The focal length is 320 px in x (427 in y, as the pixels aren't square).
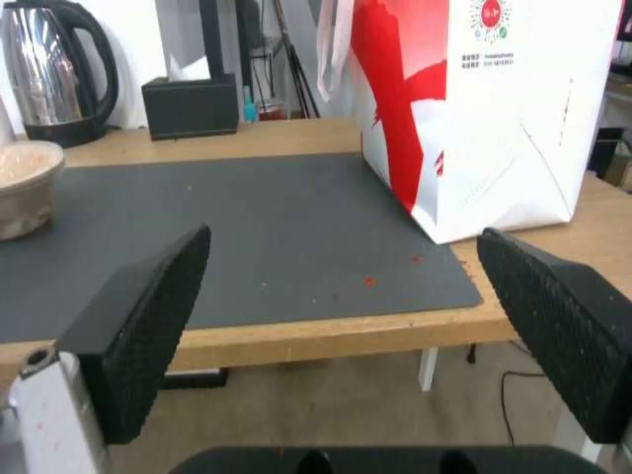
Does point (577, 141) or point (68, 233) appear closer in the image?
point (577, 141)

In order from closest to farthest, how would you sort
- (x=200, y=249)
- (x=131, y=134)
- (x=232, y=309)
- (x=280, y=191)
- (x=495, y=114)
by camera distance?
(x=200, y=249) → (x=232, y=309) → (x=495, y=114) → (x=280, y=191) → (x=131, y=134)

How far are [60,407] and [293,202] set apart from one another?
437mm

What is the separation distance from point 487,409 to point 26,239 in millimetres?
1366

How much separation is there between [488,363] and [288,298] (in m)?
1.318

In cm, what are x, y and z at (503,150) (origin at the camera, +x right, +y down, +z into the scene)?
(21.3, -7.4, 36.4)

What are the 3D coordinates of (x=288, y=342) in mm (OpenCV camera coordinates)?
(-27, 72, 290)

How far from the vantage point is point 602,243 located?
387 mm

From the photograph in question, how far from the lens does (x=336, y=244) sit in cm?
39.7

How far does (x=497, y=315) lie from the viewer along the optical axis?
0.302 m

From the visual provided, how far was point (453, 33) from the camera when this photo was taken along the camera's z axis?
33.0cm

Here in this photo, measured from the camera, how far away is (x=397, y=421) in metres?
1.156

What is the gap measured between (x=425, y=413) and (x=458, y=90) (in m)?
1.067

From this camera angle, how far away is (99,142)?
2.487ft

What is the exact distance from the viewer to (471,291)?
0.326 meters

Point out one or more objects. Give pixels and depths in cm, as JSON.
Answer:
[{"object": "takeout bag", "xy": [488, 112], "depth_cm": 35.1}, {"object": "shallow beige bowl", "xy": [22, 187], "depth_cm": 37.9}]

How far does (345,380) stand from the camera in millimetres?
1283

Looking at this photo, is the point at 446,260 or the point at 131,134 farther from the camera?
the point at 131,134
